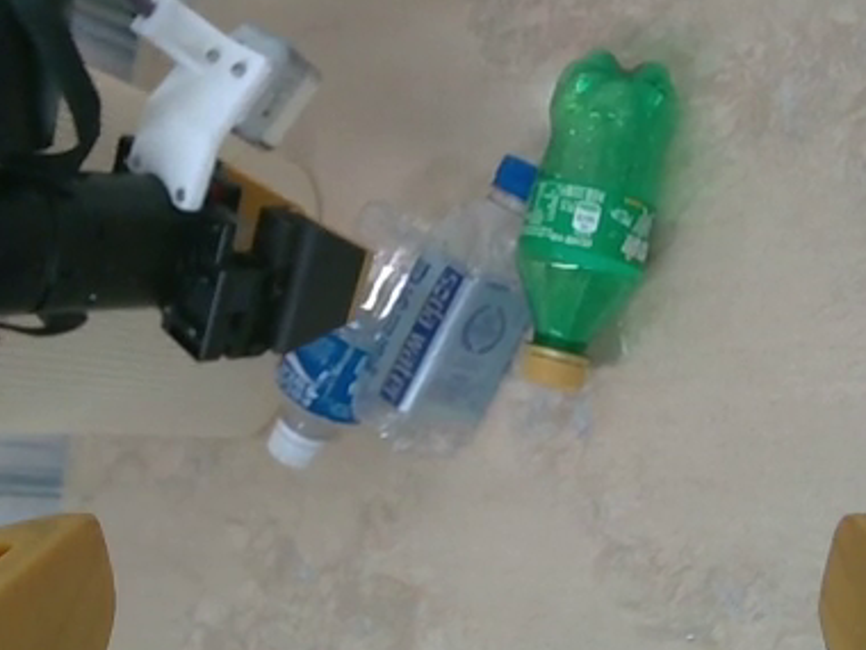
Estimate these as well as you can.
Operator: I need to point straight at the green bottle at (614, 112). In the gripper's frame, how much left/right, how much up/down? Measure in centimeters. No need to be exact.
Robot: right: 7 centimeters, down: 7 centimeters
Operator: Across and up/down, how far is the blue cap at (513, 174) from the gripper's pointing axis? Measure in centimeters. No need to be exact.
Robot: right: 2 centimeters, down: 11 centimeters
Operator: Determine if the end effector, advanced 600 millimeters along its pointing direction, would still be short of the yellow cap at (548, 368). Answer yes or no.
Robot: no
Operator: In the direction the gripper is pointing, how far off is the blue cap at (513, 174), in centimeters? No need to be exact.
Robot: 36 centimeters
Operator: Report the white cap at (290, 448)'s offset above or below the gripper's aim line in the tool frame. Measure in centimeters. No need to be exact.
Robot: down: 27 centimeters
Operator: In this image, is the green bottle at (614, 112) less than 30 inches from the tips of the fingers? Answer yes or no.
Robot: yes
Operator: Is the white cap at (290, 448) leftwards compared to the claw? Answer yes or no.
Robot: yes
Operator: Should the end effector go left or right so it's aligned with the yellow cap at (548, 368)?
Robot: right
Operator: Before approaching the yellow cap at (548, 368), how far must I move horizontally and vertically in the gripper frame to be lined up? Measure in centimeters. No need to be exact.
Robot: right: 4 centimeters, down: 17 centimeters
